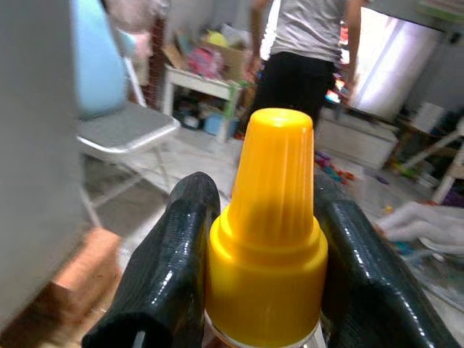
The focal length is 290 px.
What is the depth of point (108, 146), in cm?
85.2
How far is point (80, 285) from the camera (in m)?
0.73
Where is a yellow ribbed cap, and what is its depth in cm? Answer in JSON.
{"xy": [270, 196], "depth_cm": 6.0}
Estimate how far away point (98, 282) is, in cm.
81.9
